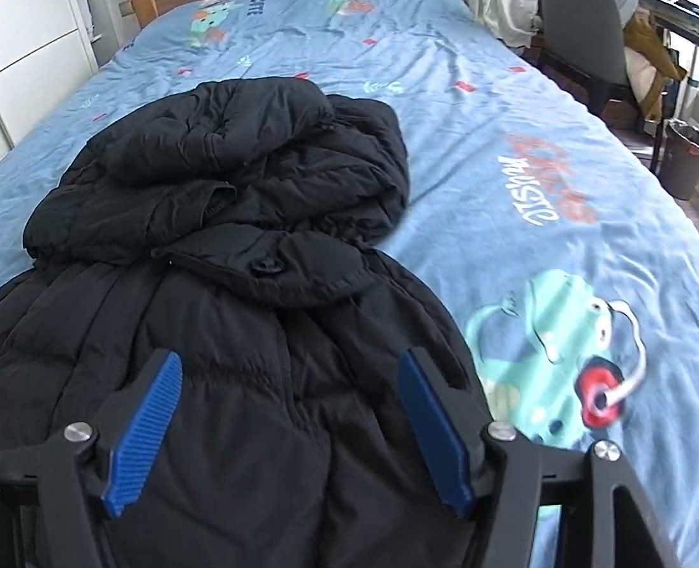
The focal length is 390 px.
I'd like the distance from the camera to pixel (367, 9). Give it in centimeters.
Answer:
111.1
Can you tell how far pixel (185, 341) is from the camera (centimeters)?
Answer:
26.9
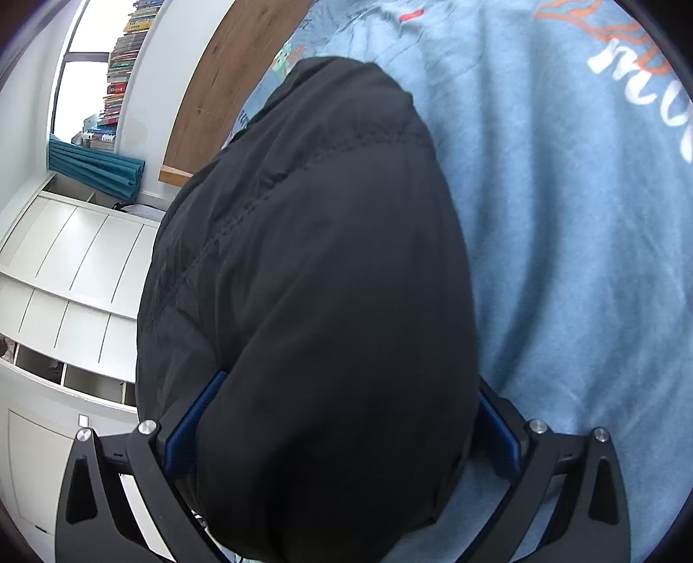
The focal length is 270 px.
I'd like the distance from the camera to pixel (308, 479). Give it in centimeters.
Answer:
6.7
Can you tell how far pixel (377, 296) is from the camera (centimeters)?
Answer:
6.7
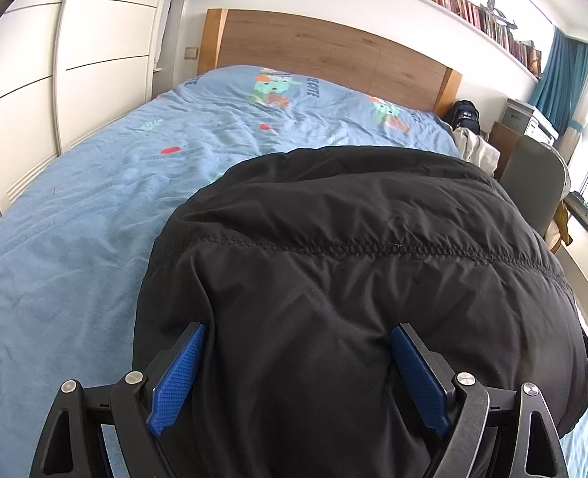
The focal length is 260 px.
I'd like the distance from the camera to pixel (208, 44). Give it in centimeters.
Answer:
109.3
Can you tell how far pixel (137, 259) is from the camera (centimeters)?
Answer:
23.7
